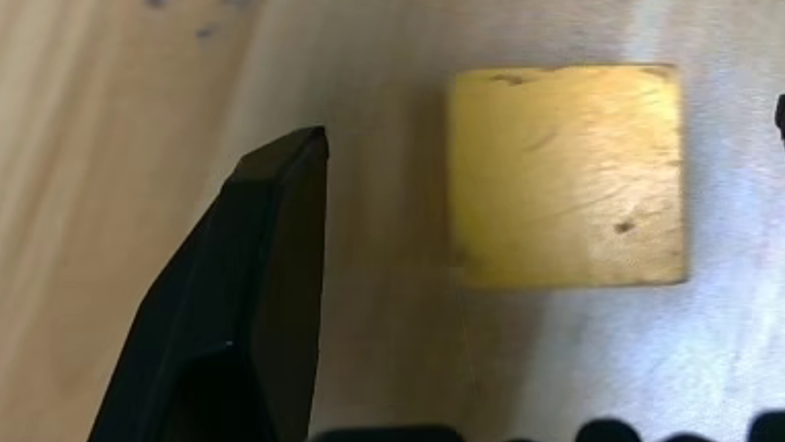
### How far off is the yellow block at (x=568, y=175) from whoever took this picture? Answer in cm.
Close to 14.3 centimeters.

### Tell me if the yellow block at (x=568, y=175) is wider than 9 centimeters. True or false?
False

